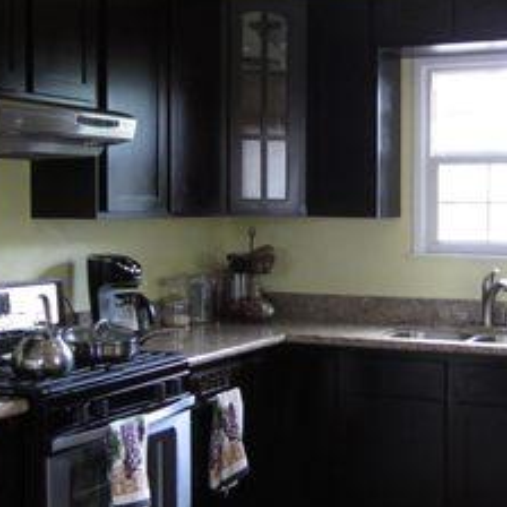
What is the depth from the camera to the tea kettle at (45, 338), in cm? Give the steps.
Edge pixels: (42, 294), (42, 377)
Actual span across the view ≈ 25.2 cm
Apparent span = 377 - 294 = 83 px
Focal length ≈ 940 px
Depth = focal length * actual span / apparent span = 940 * 25.2 / 83 = 285.4 cm
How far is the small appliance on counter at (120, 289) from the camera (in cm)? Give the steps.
Edge pixels: (120, 254), (120, 324)
Actual span across the view ≈ 27.4 cm
Apparent span = 324 - 254 = 70 px
Depth = focal length * actual span / apparent span = 940 * 27.4 / 70 = 367.9 cm
